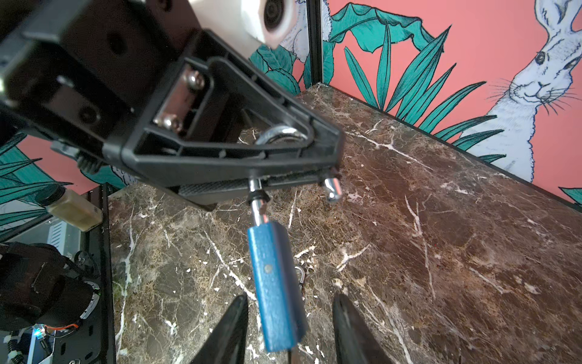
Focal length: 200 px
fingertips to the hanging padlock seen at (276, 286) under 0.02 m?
no
